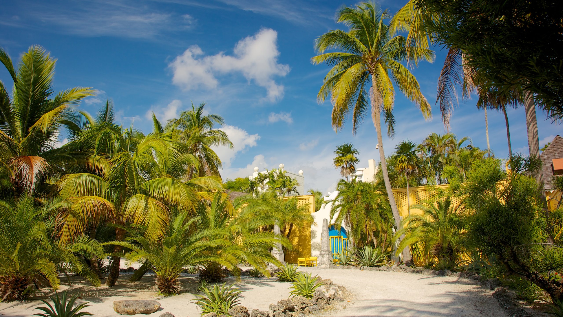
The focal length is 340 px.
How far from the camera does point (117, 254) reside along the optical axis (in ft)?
28.5

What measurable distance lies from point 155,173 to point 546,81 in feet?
29.4

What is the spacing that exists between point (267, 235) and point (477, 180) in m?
5.70

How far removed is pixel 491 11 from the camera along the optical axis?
4258 millimetres

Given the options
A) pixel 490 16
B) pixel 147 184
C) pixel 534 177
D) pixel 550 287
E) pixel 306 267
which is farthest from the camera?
pixel 306 267

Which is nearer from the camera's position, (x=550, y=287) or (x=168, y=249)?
(x=550, y=287)

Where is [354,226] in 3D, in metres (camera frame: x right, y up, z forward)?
(3.43, -3.19, 15.70)

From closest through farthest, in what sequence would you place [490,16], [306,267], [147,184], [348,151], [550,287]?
[490,16]
[550,287]
[147,184]
[306,267]
[348,151]

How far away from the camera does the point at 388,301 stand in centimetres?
772

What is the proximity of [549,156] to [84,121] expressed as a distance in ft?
81.2

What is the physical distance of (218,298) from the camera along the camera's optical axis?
6.41m

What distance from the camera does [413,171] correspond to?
15.3m

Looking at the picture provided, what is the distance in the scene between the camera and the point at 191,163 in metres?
12.6

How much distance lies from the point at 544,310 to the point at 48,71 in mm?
12806

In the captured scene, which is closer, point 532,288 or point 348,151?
point 532,288

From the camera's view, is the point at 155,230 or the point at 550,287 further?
the point at 155,230

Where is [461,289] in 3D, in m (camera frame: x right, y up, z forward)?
(4.96, -3.59, 9.23)

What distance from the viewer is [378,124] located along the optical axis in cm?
1488

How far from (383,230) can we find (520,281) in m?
9.37

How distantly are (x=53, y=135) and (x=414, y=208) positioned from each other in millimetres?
14076

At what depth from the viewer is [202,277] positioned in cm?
1047

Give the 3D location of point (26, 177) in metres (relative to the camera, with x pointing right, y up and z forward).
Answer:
(-5.93, -0.44, 7.79)

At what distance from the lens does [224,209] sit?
429 inches
